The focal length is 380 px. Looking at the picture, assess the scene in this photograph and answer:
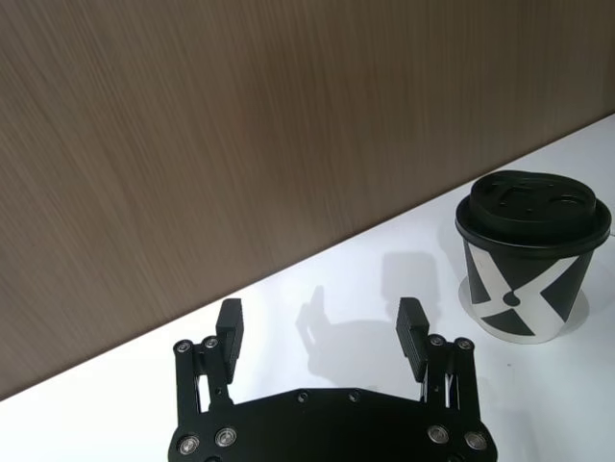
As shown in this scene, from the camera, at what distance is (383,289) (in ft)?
1.144

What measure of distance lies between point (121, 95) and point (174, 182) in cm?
8.0

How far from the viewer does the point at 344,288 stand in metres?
0.361

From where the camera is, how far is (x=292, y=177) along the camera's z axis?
0.387 m

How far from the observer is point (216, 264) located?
0.384 meters

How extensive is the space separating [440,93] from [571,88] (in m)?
0.252

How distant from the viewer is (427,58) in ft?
1.335

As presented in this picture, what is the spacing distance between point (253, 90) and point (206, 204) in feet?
0.366

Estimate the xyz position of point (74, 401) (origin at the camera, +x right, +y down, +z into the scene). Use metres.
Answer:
(-0.188, 0.137, 0.303)

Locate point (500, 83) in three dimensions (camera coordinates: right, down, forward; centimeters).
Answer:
(24.3, -18.8, 47.0)

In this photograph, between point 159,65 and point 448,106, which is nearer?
point 159,65

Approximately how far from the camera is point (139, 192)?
32.3 cm

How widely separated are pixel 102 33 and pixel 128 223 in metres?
0.148

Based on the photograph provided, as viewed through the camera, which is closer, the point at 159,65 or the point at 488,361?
the point at 488,361

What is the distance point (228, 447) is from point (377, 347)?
0.203 m

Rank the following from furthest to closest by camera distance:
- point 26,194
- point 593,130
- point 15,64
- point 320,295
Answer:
point 593,130 → point 320,295 → point 26,194 → point 15,64

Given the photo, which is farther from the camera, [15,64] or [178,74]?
[178,74]

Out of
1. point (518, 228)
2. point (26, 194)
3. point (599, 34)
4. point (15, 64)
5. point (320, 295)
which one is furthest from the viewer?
point (599, 34)

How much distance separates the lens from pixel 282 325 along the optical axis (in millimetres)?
332

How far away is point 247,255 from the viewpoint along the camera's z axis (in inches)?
15.60

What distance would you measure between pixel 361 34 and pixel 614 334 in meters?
0.324

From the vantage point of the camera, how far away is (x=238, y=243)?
0.386 m

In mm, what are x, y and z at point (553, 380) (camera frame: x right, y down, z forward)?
(159, 95, 241)
